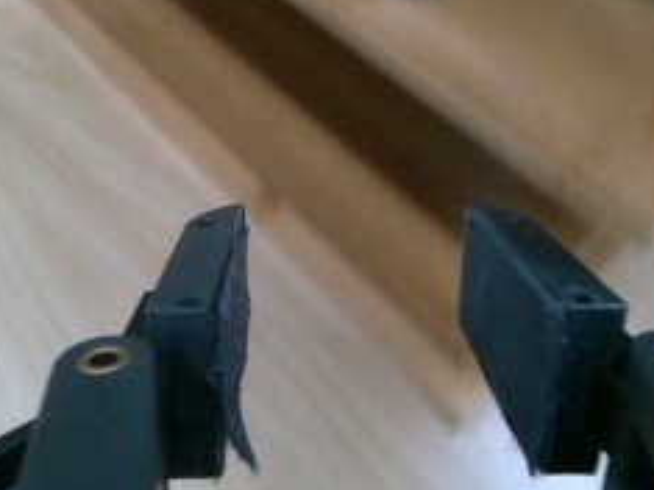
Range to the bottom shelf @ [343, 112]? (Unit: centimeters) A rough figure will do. approximately 40 centimeters
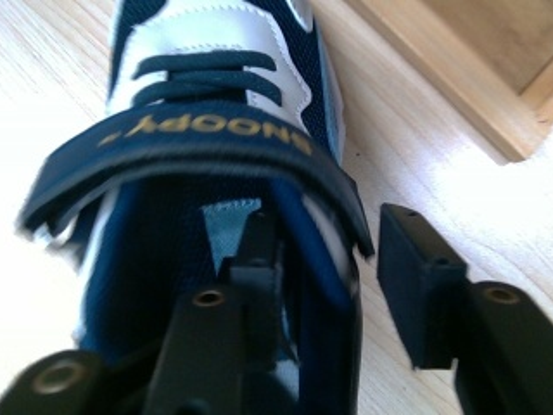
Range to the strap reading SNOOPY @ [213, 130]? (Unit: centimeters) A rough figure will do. approximately 9 centimeters
